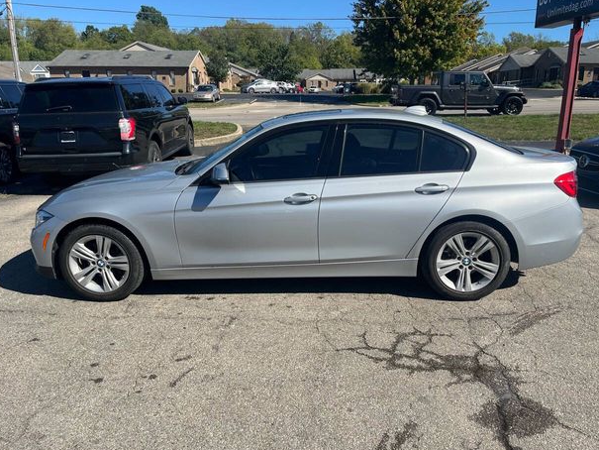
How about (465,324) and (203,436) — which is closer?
(203,436)

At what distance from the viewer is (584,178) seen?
769 cm

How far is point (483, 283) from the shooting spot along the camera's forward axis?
430 cm

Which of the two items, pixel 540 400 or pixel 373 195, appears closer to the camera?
pixel 540 400

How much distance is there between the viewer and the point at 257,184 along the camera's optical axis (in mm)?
4196

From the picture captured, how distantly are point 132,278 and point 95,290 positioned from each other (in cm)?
36

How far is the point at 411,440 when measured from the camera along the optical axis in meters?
2.68

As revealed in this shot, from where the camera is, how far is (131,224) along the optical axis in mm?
4222

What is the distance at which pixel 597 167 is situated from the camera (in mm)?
7470

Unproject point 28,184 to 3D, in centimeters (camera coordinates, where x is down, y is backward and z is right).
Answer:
(-76, -967, -513)

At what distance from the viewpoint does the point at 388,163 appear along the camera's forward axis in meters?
4.24

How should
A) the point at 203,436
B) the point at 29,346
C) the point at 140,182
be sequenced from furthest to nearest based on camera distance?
the point at 140,182, the point at 29,346, the point at 203,436

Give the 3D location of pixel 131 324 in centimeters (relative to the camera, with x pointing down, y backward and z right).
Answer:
(79, -404, -134)

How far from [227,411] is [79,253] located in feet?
7.20

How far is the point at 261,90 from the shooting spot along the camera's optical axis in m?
71.7

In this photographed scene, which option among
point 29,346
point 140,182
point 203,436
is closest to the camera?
point 203,436

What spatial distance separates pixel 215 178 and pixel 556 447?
292cm

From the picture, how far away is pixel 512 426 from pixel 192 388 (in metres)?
1.88

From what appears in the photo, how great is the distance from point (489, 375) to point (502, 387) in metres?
0.13

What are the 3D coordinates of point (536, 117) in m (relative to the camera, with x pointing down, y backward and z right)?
(-4.14, -19.50, 9.13)

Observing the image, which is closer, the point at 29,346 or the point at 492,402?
the point at 492,402

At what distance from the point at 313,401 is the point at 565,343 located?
1.94m

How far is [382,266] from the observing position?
4.28 m
